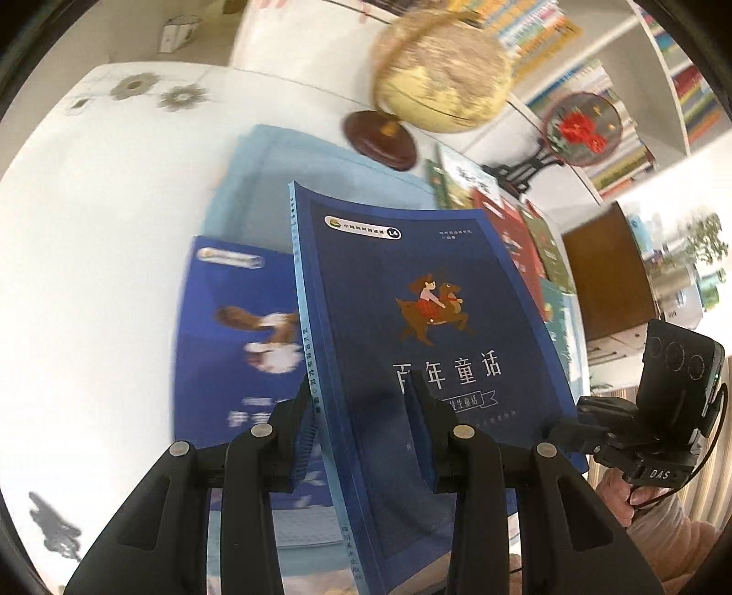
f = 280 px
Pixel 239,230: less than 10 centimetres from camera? No.
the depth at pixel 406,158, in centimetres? The camera is 39.7 centimetres from pixel 406,158.
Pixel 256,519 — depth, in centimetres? About 4.3 centimetres.
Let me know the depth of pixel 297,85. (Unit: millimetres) 369 millimetres from the camera.
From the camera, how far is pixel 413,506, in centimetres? The camera is 10.1 centimetres from pixel 413,506.
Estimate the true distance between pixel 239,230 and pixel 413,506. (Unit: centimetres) I get 25.7 centimetres.
